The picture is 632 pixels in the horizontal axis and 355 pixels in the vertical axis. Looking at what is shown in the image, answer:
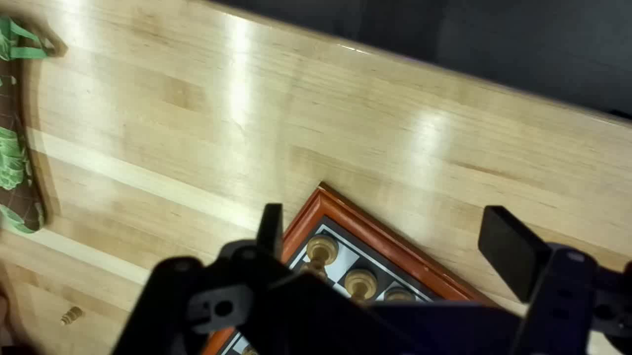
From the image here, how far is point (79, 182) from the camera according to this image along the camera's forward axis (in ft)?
1.350

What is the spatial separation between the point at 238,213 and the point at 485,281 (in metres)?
0.248

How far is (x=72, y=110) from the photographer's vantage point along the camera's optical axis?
379 mm

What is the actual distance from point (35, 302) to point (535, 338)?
0.633 m

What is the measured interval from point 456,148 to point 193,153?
0.813 feet

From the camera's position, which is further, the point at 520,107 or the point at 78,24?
the point at 78,24

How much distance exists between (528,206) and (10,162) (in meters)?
0.522

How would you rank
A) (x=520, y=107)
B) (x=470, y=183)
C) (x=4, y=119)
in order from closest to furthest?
(x=520, y=107) → (x=470, y=183) → (x=4, y=119)

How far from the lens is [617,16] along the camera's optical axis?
1031 mm

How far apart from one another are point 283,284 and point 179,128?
303mm

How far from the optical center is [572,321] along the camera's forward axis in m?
0.081

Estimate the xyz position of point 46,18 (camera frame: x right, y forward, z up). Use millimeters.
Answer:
(-260, 348, 154)

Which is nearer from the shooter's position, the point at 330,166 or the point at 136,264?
the point at 330,166

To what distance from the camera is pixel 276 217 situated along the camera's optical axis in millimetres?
142

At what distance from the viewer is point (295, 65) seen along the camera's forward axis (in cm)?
30.9

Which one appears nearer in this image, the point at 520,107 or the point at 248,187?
the point at 520,107

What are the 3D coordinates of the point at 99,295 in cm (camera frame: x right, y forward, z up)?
(-28.2, 47.0, -15.2)

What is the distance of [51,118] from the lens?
0.388 meters

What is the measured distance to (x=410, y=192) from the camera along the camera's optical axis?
32.3 centimetres

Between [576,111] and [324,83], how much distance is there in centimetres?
19.6

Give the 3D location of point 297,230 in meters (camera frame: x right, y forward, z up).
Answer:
(-0.019, 0.356, -0.052)

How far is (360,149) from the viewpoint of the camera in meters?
0.321

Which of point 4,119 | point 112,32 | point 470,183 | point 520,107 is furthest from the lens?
point 4,119
